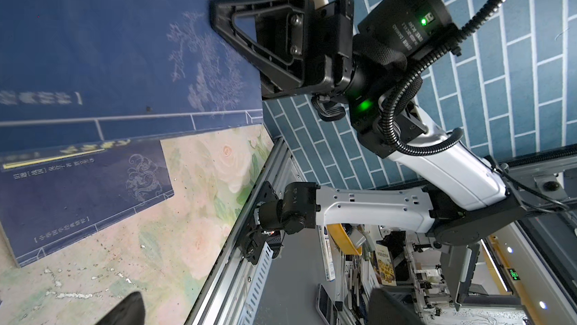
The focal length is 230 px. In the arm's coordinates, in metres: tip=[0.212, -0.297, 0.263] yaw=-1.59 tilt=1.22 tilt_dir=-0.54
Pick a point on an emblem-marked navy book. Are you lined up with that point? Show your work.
Emblem-marked navy book: at (58, 198)
Spot straight below the gripper: (46, 301)
Gap right in the image ≈ -0.024 m (as if seen from straight overhead; perspective puts the point's pixel right of the landing spot)
Gap up in the image ≈ 0.092 m
Image right, in the arm's axes = (cos(yaw), sin(yaw)) = (cos(-1.59), sin(-1.59)) = (-0.019, -1.000)
Image up, in the arm's axes = (-sin(yaw), cos(yaw)) = (1.000, -0.019)
Move = gap right * image right + gap up * image up = -0.024 * (-0.019, -1.000) + 0.092 * (1.000, -0.019) = (0.092, 0.022) m
New position = tip + move = (0.212, -0.297) + (0.092, 0.022) = (0.304, -0.275) m
Distance to move = sqrt(0.092^2 + 0.022^2) = 0.095 m
Lined up (within 0.02 m)? 0.095 >= 0.02, so no
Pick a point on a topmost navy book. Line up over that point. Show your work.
Topmost navy book: at (83, 55)
Spot straight below the gripper: (46, 301)
Gap right in the image ≈ -0.077 m (as if seen from straight overhead; perspective puts the point's pixel right of the landing spot)
Gap up in the image ≈ 0.085 m
Image right, in the arm's axes = (cos(yaw), sin(yaw)) = (cos(-1.59), sin(-1.59)) = (-0.019, -1.000)
Image up, in the arm's axes = (-sin(yaw), cos(yaw)) = (1.000, -0.019)
Move = gap right * image right + gap up * image up = -0.077 * (-0.019, -1.000) + 0.085 * (1.000, -0.019) = (0.086, 0.075) m
New position = tip + move = (0.212, -0.297) + (0.086, 0.075) = (0.298, -0.222) m
Distance to move = sqrt(0.086^2 + 0.075^2) = 0.114 m
Lined up before moving (within 0.02 m)? 0.114 >= 0.02, so no
